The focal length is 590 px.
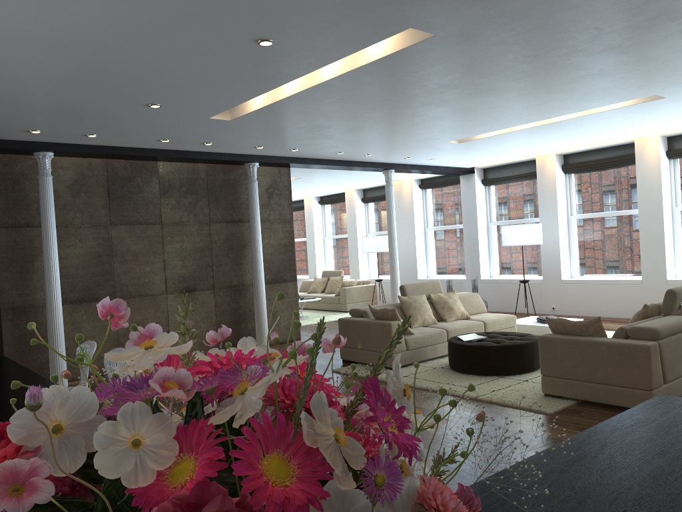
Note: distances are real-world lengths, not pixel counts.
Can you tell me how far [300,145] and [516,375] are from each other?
4.28m

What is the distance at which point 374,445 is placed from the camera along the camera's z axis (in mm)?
558

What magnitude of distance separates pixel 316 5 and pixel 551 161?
8.44 meters

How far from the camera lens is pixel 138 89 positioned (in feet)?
16.9

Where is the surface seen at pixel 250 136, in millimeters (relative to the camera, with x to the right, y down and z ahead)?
(-1156, -1520, 7511)

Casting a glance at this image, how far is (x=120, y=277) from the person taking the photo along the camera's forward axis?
805cm

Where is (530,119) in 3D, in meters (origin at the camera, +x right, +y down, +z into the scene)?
(2.42, -1.74, 7.54)

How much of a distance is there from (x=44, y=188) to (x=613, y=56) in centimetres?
638

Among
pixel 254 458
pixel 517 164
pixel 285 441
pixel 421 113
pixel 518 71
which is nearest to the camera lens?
pixel 254 458

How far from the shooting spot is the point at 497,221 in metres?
12.4

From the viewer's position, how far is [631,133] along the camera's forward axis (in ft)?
29.7

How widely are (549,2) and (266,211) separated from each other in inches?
251

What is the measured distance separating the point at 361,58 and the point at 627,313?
7.48m

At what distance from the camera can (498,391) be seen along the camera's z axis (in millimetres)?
5794

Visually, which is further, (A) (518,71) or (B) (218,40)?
(A) (518,71)

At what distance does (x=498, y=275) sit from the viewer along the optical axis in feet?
40.8

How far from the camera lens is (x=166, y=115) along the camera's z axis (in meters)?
6.15

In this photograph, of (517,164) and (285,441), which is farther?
(517,164)

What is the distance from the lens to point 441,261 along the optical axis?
13.6 meters

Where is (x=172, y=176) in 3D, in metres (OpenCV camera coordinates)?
(-2.44, -1.15, 8.56)

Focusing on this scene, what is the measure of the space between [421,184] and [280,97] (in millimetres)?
8443

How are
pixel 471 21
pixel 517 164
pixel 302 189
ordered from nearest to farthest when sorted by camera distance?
pixel 471 21 < pixel 517 164 < pixel 302 189

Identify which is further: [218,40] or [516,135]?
[516,135]
